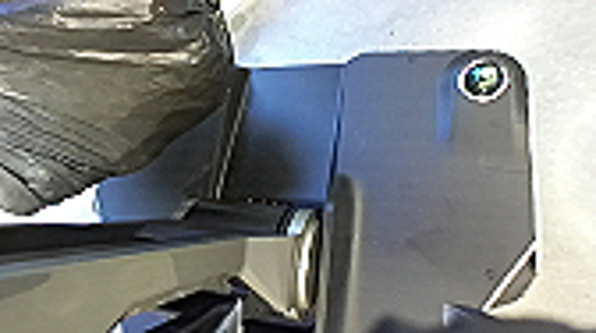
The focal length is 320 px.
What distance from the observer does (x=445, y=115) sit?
0.41 m

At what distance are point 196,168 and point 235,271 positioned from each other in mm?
291

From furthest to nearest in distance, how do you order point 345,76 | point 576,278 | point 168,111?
point 576,278, point 345,76, point 168,111

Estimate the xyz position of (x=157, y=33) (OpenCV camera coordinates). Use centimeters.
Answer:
(-12.7, -12.2, 29.2)

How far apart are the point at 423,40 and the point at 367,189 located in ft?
1.67

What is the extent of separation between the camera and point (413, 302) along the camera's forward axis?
1.184 ft

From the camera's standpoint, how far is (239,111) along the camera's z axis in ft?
1.77

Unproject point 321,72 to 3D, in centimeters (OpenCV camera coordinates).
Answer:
(3.9, -15.3, 52.1)

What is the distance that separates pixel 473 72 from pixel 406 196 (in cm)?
18.0

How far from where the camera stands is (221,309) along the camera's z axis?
0.11 meters

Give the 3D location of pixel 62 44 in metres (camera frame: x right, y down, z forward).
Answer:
(-0.195, -0.102, 0.266)

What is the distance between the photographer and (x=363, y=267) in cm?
37.8

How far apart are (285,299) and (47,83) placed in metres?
0.29

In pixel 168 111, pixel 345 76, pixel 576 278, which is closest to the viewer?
pixel 168 111

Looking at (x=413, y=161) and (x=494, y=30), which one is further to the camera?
(x=494, y=30)

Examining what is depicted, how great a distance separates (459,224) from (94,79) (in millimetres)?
403

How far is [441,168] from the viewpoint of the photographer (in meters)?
0.39

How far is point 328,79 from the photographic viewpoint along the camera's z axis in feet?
1.67

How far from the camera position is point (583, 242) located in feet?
1.98

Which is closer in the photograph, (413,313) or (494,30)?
(413,313)

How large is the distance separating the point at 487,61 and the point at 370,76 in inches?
5.68

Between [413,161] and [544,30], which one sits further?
[544,30]

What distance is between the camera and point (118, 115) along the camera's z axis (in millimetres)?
305
